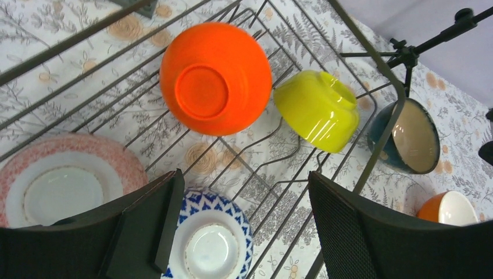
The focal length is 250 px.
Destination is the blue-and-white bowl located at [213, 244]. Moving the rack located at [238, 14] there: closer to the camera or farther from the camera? closer
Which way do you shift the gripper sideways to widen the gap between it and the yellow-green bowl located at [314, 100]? left
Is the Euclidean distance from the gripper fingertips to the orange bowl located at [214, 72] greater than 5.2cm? yes
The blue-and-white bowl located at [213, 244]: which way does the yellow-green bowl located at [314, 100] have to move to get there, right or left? left
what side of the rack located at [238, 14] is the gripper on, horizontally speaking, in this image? right
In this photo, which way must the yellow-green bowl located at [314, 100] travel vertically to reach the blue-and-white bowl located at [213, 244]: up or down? down
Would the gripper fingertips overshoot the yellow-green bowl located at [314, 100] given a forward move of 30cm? yes
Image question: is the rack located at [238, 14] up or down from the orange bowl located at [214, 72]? up
